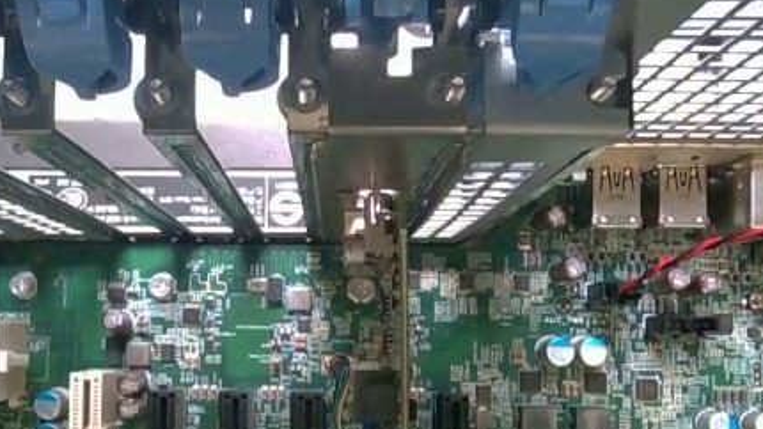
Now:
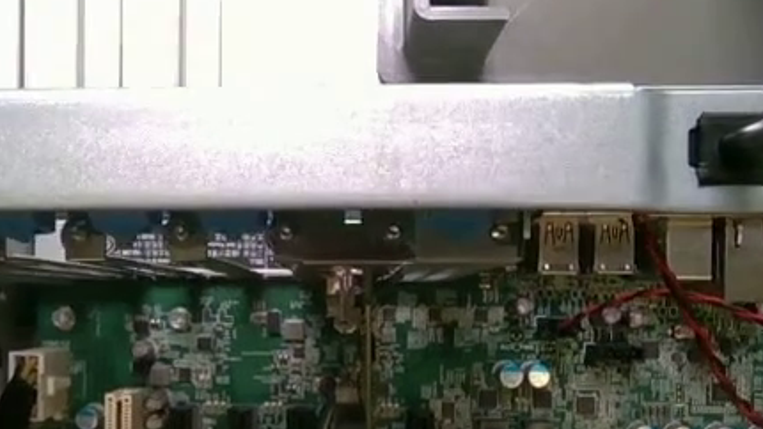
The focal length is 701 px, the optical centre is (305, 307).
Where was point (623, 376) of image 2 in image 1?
[691, 355]
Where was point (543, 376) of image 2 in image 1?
[599, 352]
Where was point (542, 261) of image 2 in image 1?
[596, 213]
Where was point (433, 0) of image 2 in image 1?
out of view
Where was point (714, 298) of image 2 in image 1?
out of view
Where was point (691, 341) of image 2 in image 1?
out of view
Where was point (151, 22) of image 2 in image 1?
out of view
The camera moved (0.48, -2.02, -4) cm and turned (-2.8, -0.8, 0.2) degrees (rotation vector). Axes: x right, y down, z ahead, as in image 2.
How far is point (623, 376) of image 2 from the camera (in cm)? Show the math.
In image 1: (691, 355)
Lens distortion: small
With the camera's turn undone = (691, 355) rotated by (2.8, 0.8, -0.2) degrees = (703, 320)
Parallax in x = 703 − 623 = 80 px
Pixels from centre = 703 − 305 = 398 px
Depth = (focal length × move right − pixels from centre × move ahead) ÷ parallax = (701 × 0.48 − 398 × (-4)) ÷ 80 = (336.48 − (-1592)) ÷ 80 = 1928.48 ÷ 80 = 24.1 cm
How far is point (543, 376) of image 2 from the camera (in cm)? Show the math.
In image 1: (599, 352)
Lens distortion: small
With the camera's turn undone = (599, 352) rotated by (2.8, 0.8, -0.2) degrees = (610, 317)
Parallax in x = 610 − 543 = 67 px
Pixels from centre = 610 − 305 = 305 px
Depth = (focal length × move right − pixels from centre × move ahead) ÷ parallax = (701 × 0.48 − 305 × (-4)) ÷ 67 = (336.48 − (-1220)) ÷ 67 = 1556.48 ÷ 67 = 23.2 cm
